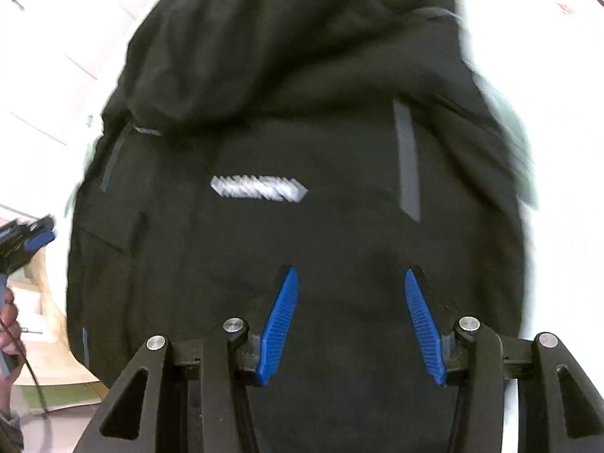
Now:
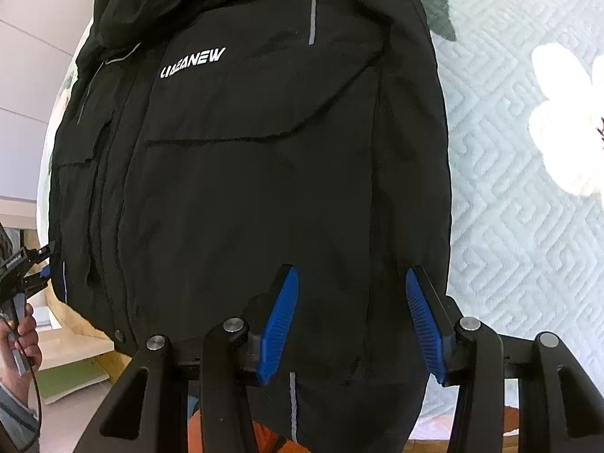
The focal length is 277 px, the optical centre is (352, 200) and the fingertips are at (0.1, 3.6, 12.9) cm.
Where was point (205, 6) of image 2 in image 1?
[271, 111]
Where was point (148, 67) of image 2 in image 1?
[194, 163]
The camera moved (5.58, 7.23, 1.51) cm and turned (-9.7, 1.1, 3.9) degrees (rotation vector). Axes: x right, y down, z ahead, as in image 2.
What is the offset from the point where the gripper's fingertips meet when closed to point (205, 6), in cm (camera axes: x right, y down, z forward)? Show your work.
In image 1: (271, 111)
Lens distortion: too large to triangulate
Depth ≈ 16.7 cm
Right of the camera ≈ -12.4 cm
Down from the camera ≈ -16.5 cm
From the fingertips = (right, down, depth) − fingertips = (-12.4, -16.5, 16.7) − (0.1, 3.6, 12.9) = (-12.5, -20.1, 3.8) cm
If I closed now, would that point be between the fingertips? no
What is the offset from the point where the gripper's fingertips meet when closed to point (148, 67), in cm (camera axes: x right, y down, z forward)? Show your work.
In image 1: (194, 163)
Lens distortion: too large to triangulate
Depth ≈ 18.9 cm
Right of the camera ≈ -19.6 cm
Down from the camera ≈ -12.8 cm
From the fingertips = (right, down, depth) − fingertips = (-19.6, -12.8, 18.9) − (0.1, 3.6, 12.9) = (-19.7, -16.4, 6.0) cm
If I closed now, would that point be between the fingertips? no
